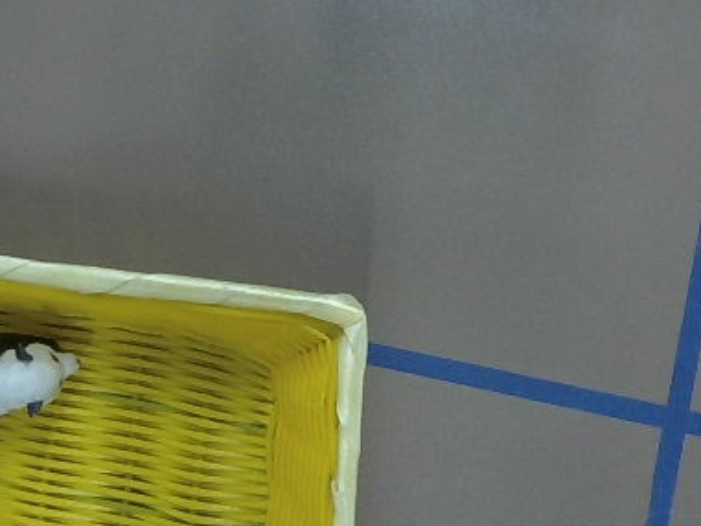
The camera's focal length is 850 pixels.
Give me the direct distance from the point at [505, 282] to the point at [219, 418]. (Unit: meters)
Best guess: 0.144 m.
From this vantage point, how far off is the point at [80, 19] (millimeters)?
It's roughly 402 mm from the lens.
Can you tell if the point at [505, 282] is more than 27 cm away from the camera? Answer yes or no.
yes
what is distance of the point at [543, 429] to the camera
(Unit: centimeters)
It's roughly 39.6 cm from the lens.
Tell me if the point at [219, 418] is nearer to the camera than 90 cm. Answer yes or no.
yes
